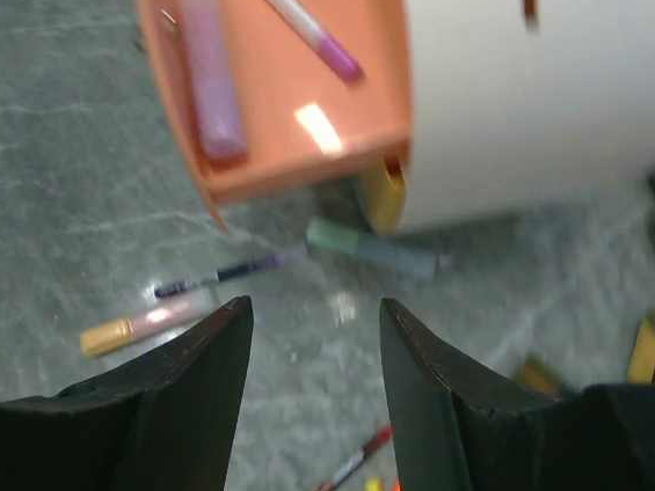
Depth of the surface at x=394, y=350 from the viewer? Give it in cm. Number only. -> 11.1
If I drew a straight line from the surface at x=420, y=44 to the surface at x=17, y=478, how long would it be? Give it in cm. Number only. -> 20.2
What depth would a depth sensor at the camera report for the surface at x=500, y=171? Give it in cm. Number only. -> 25.0
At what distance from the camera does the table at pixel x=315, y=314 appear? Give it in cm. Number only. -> 40.4
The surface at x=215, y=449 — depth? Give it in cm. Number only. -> 10.3
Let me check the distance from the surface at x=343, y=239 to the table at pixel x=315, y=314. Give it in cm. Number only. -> 7.2
